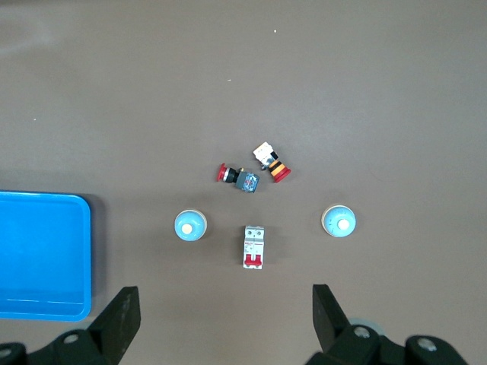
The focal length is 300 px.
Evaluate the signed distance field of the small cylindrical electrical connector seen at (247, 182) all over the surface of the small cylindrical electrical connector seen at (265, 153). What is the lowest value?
About 1.9 centimeters
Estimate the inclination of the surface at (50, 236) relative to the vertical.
About 89 deg
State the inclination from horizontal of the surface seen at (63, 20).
About 0 deg
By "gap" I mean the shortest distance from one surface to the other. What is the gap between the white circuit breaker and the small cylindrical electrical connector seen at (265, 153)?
About 9.1 centimeters
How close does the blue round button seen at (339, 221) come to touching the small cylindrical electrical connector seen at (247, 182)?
About 14.2 centimeters
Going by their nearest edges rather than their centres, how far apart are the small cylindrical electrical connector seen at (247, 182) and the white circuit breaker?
About 6.5 centimeters
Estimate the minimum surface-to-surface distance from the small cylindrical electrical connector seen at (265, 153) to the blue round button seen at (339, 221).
About 10.6 centimeters
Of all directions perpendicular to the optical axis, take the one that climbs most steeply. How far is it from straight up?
About 85 deg
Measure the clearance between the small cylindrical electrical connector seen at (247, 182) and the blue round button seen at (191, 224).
About 7.2 centimeters
